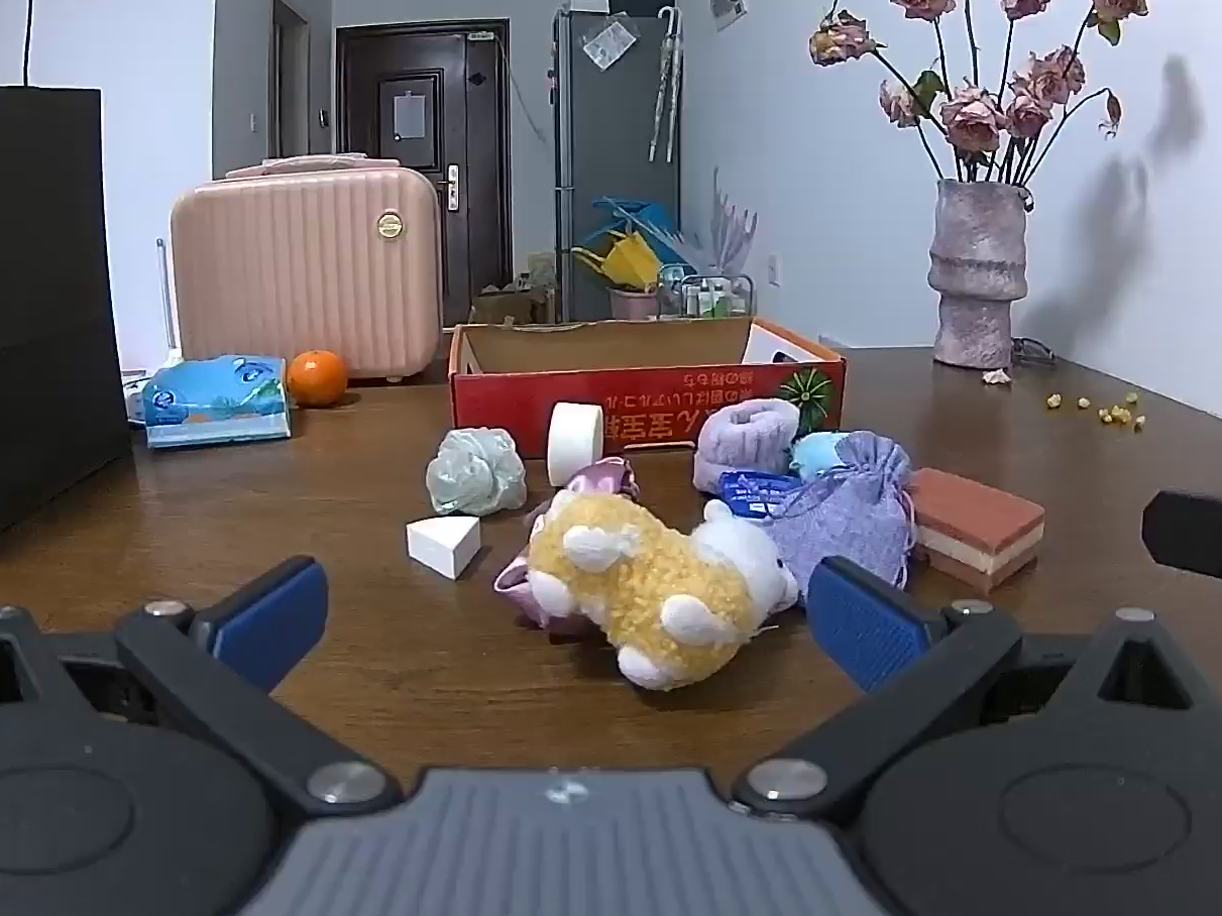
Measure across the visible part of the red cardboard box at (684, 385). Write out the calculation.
Real size ≈ 32.0 cm
Opposite edges: (450, 392), (844, 381)
Apparent size = sqrt((844 - 450)^2 + (392 - 381)^2) = 394 px
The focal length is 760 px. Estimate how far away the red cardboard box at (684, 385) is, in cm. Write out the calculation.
Depth = focal length * real size / apparent size = 760 * 32.0 / 394 = 61.7 cm
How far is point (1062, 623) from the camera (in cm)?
32.1
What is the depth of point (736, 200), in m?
2.540
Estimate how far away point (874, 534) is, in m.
0.365
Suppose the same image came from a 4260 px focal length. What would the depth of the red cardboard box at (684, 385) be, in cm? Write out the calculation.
Depth = focal length * real size / apparent size = 4260 * 32.0 / 394 = 346.0 cm
